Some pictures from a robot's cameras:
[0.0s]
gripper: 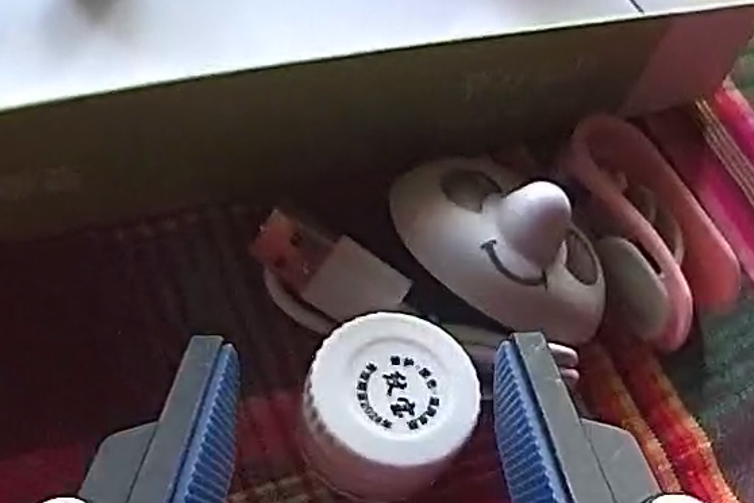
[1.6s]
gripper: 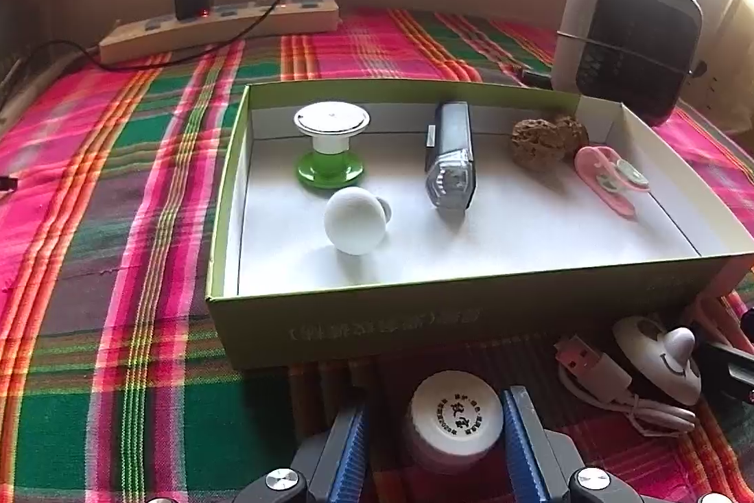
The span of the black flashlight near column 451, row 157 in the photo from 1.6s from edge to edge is 2 centimeters.
